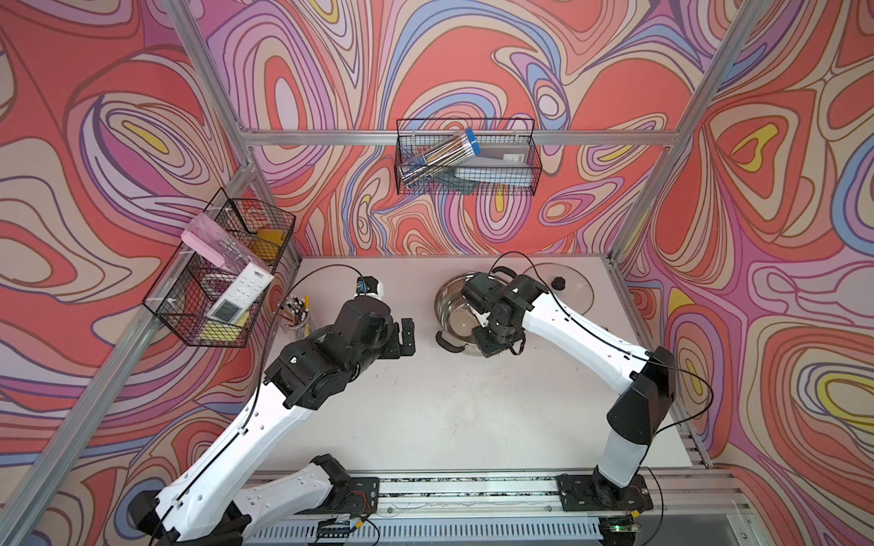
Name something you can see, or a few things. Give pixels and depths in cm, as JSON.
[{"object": "yellow sticky notes pad", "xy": [218, 331], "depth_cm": 66.0}, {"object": "pink box in basket", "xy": [212, 240], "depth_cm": 72.0}, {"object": "yellow object in basket", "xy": [266, 245], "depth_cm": 79.5}, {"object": "tube of pencils blue cap", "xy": [447, 154], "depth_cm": 80.0}, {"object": "white calculator device", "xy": [238, 296], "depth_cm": 69.8}, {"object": "aluminium rail front", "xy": [704, 491], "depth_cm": 77.2}]
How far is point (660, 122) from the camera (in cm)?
90.7
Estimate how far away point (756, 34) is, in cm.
71.0
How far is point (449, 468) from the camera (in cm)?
80.0
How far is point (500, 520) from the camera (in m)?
0.73
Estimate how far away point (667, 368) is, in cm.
46.0
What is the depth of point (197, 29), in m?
0.73
